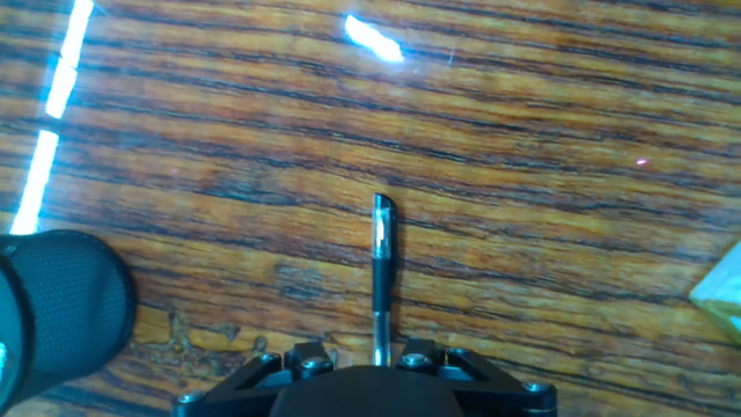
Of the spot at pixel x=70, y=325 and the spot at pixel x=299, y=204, the spot at pixel x=299, y=204 is lower.
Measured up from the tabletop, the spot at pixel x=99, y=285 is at 0.7 in.
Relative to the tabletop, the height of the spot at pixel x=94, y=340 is 1.0 in.
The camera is 11.7 in above the tabletop.
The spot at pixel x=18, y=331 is 3.8 in above the tabletop.
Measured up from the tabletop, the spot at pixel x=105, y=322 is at 0.7 in.
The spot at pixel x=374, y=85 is 0.0 in above the tabletop.
